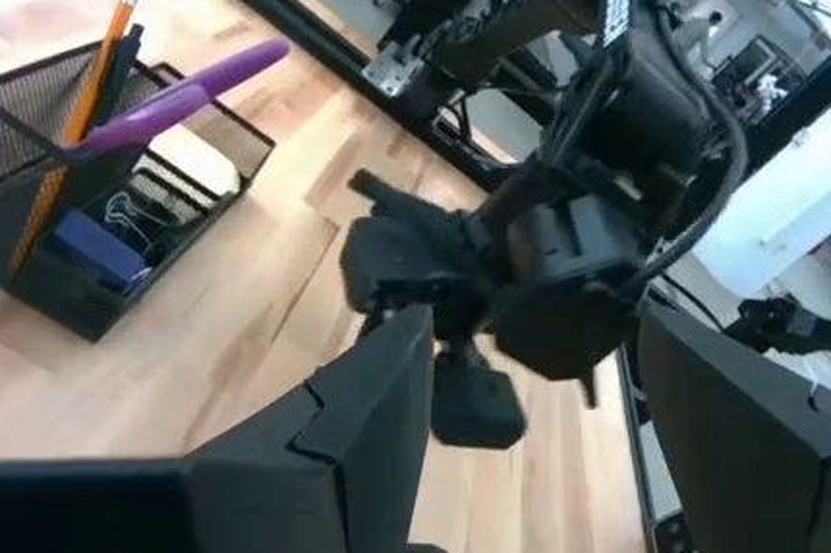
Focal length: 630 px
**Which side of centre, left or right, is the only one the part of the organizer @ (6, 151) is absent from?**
right

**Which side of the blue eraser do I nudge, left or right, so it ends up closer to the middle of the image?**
left

